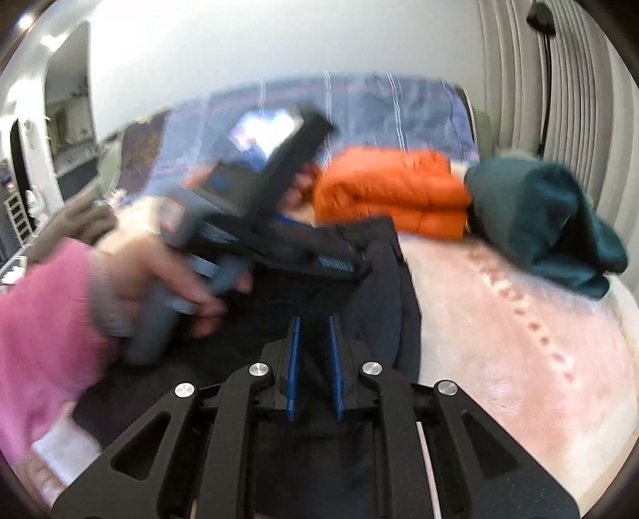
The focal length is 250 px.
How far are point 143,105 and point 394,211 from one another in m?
1.71

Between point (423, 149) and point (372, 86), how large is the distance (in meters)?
0.38

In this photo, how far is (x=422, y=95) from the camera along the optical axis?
0.88 meters

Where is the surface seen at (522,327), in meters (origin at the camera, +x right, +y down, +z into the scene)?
(0.188, 0.062, 0.160)

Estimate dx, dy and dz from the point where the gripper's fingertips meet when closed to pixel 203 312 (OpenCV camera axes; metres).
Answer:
(-0.079, -0.002, 0.022)

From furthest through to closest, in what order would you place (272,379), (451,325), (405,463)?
(451,325) → (272,379) → (405,463)

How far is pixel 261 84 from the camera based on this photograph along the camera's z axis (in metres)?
0.94

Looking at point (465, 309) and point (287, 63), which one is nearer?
point (465, 309)

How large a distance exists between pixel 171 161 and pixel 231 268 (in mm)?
1158

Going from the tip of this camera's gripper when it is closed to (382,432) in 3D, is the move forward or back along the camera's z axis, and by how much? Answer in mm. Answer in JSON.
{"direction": "back", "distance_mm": 79}

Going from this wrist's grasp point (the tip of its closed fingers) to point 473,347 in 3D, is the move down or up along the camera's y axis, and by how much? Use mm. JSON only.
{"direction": "down", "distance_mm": 35}

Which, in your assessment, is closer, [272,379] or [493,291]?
[272,379]

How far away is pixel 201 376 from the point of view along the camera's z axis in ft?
0.46

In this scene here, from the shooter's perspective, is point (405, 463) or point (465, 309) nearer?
point (405, 463)

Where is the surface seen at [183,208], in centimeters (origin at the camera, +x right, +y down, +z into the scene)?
(-6.5, -2.5, 10.3)

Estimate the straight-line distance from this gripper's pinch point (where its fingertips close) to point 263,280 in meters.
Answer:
0.08

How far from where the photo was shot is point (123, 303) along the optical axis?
118 millimetres

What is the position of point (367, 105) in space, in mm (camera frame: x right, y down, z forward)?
(220, -683, 915)

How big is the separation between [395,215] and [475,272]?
0.13 meters

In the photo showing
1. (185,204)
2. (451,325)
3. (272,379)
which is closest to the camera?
(272,379)

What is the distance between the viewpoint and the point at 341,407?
6.4 cm

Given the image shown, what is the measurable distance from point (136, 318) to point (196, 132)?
118.2 centimetres

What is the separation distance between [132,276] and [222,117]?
1.15 metres

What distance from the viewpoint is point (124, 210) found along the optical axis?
26.83 inches

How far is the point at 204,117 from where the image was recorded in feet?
3.20

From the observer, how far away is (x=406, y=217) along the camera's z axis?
303mm

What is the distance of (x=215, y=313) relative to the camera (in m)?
0.15
